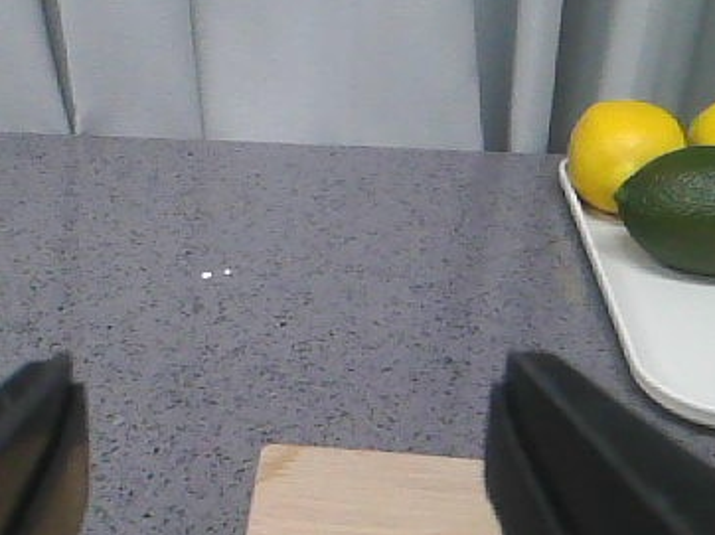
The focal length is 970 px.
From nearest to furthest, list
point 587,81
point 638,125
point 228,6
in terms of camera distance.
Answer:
point 638,125
point 228,6
point 587,81

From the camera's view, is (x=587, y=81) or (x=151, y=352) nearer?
(x=151, y=352)

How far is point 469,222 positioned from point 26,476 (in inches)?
18.95

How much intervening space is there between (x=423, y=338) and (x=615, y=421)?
1.177 feet

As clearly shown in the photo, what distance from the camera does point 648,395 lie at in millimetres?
428

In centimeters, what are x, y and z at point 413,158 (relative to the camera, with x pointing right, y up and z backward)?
(3.7, 7.2, -64.1)

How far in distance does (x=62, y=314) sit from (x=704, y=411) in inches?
11.15

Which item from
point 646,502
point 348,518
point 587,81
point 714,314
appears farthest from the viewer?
point 587,81

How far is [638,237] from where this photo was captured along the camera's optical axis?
510 mm

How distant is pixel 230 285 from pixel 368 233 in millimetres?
95

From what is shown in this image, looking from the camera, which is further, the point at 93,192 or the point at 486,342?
the point at 93,192

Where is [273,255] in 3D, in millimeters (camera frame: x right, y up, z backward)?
(-45, 6, -518)

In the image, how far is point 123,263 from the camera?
50.1 cm

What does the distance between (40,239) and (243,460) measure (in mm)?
213

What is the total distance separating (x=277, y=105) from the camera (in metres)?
0.647

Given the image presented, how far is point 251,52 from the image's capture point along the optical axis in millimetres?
628

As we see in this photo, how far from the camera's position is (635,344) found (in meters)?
0.437

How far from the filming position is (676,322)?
0.477m

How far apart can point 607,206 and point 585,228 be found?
0.113ft

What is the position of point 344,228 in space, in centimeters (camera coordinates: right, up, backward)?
(-0.7, 2.2, -55.0)

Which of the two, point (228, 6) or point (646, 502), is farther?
point (228, 6)

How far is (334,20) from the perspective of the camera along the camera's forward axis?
2.025ft

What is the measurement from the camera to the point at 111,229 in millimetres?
532
